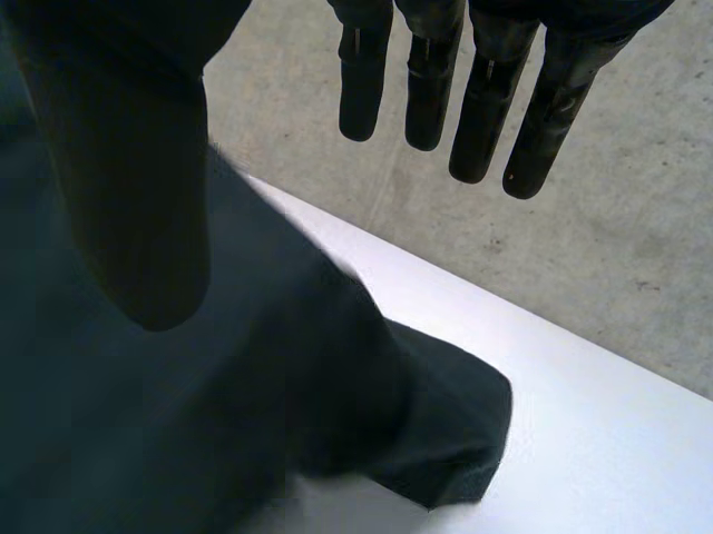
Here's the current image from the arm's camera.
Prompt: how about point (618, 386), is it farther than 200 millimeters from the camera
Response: Yep.

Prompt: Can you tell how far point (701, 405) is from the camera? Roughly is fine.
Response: Around 570 millimeters.

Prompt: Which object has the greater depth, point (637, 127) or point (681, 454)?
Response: Point (637, 127).

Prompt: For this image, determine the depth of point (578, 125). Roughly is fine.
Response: Around 598 millimeters.

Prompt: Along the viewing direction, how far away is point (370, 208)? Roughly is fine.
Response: Around 762 millimeters.

